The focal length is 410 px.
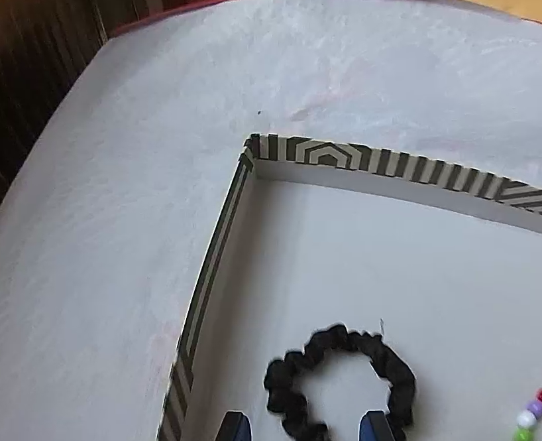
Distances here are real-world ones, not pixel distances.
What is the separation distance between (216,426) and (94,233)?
0.134 m

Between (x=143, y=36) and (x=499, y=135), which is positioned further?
(x=143, y=36)

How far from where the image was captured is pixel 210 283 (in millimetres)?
177

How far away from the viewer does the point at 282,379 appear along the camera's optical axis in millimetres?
162

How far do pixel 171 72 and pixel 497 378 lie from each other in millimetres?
303

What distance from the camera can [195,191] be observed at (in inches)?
9.56

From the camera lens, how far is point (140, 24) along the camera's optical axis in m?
0.345

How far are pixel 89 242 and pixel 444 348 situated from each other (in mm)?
203

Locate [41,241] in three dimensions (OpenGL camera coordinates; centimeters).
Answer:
(-14.2, -0.5, -22.6)

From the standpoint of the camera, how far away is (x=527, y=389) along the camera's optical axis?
6.43 inches

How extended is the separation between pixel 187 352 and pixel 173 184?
0.122 meters

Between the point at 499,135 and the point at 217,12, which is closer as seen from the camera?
the point at 499,135

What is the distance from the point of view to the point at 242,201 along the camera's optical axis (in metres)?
0.216

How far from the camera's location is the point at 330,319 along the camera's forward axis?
7.49 inches

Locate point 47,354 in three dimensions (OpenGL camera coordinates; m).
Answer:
(-0.120, -0.063, -0.183)

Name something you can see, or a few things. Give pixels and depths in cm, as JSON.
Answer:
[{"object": "white cloth", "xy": [75, 272], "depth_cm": 21.2}, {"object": "black scrunchie", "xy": [399, 371], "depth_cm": 15.4}]

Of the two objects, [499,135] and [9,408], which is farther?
[499,135]

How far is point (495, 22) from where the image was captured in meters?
0.289
